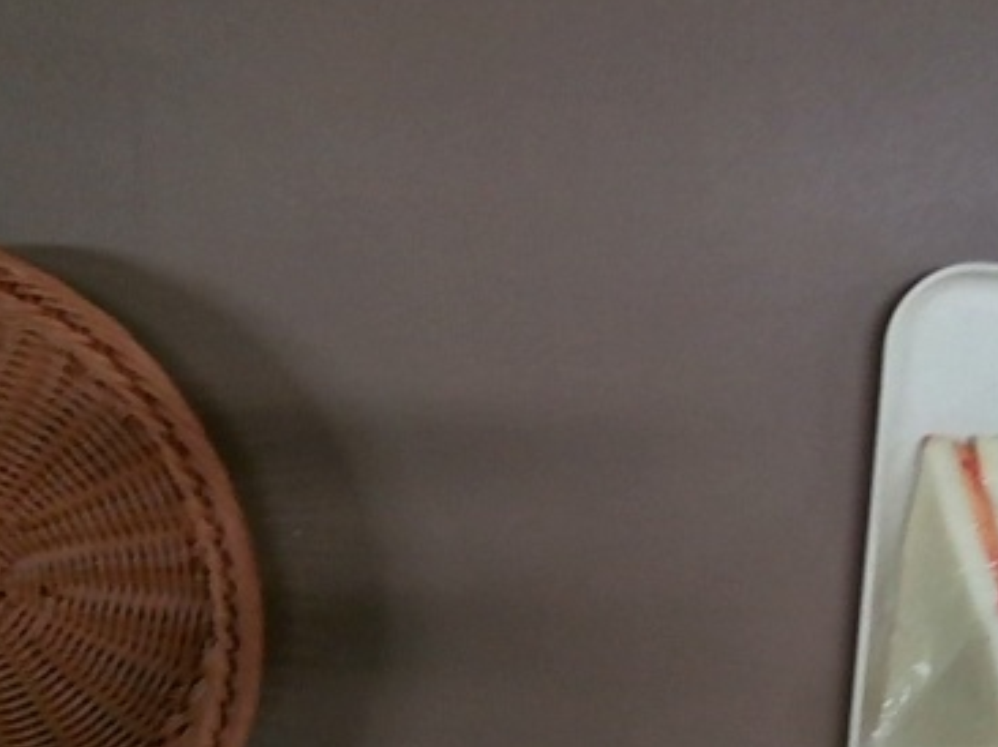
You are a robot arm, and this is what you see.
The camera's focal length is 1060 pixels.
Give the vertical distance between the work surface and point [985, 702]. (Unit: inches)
About 0.6 in.
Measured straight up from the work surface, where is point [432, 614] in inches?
About 0.0 in.
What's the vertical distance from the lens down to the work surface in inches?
About 17.5 in.
